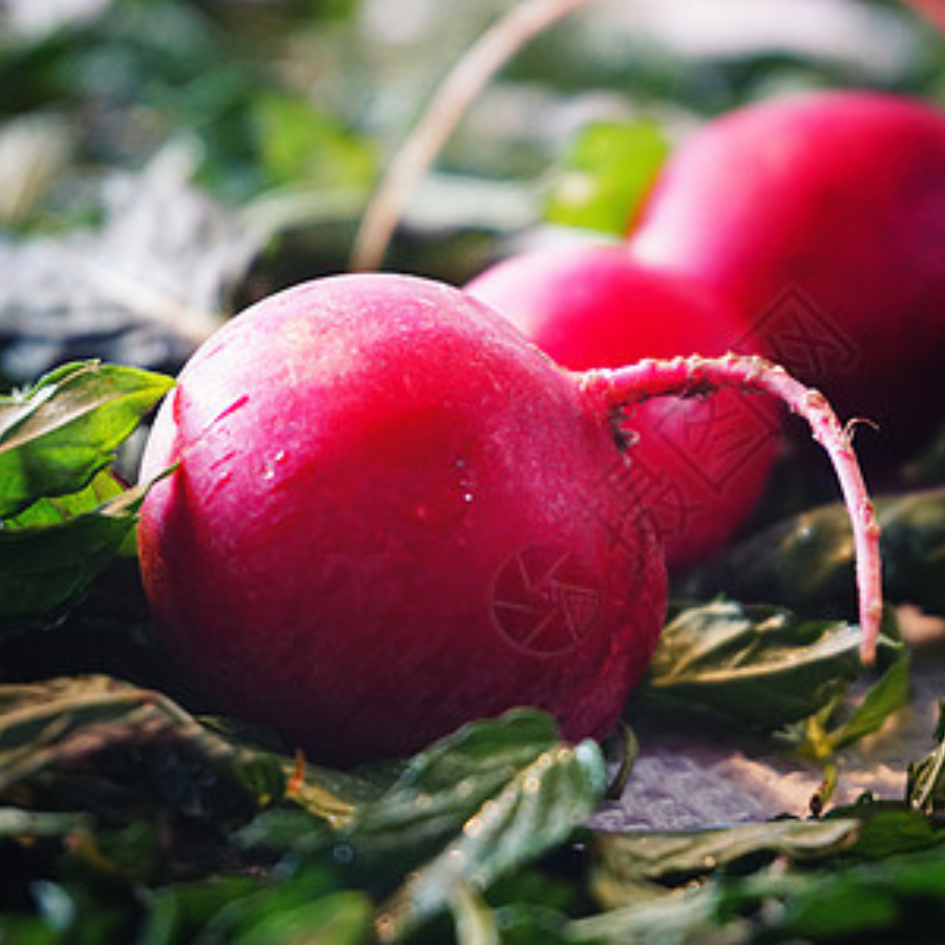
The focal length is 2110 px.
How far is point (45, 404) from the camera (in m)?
0.128
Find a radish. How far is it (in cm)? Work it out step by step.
Position in the image: (417, 521)
Edges: (140, 521), (870, 515)
Apparent size = sqrt((870 - 140)^2 + (521 - 515)^2) = 730 px
Actual size: about 4.5 cm
Distance = focal length * actual size / apparent size = 2110 * 4.5 / 730 = 13.0 cm
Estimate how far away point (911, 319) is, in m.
0.181
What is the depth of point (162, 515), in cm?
13.1
